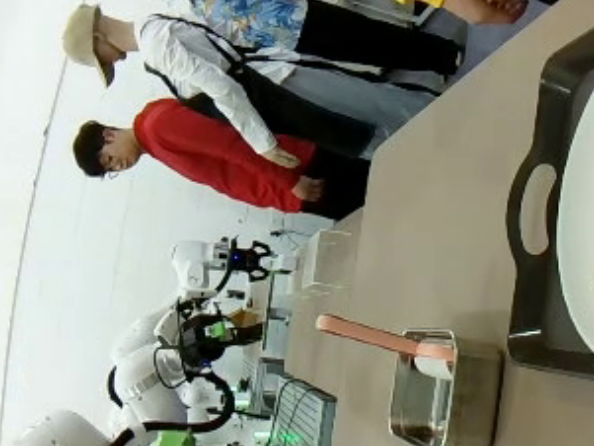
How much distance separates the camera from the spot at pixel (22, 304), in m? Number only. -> 4.141
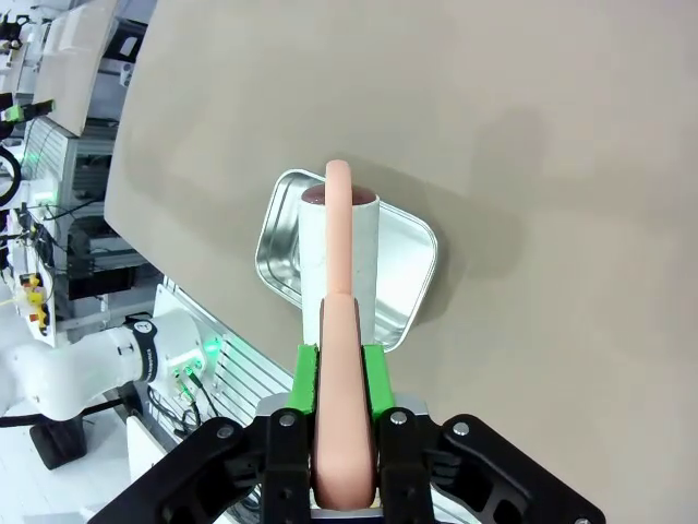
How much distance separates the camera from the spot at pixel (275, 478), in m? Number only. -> 0.082
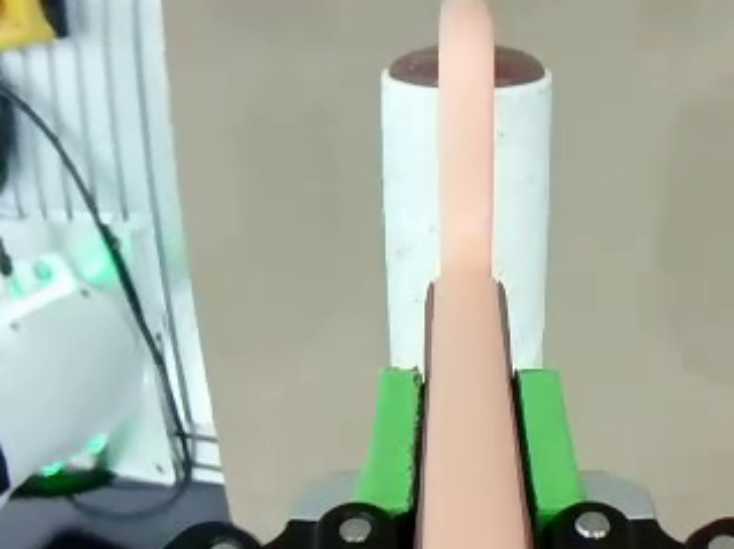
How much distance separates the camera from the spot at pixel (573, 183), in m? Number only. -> 0.382
